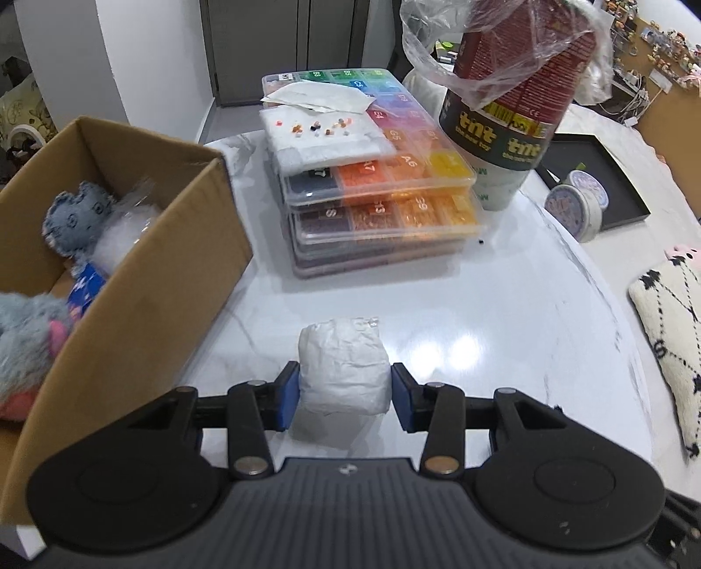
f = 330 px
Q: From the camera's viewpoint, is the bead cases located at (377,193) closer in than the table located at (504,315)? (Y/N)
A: Y
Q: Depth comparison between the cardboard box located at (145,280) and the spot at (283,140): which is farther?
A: Probably the spot at (283,140).
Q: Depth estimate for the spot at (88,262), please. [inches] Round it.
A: Maybe 7 in.
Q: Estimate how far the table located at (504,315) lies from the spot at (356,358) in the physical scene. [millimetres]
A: Just about 140 mm.
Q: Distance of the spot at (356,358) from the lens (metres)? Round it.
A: The spot at (356,358) sits about 0.14 m away.
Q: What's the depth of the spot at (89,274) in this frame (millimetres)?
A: The camera is 166 mm from the spot at (89,274).
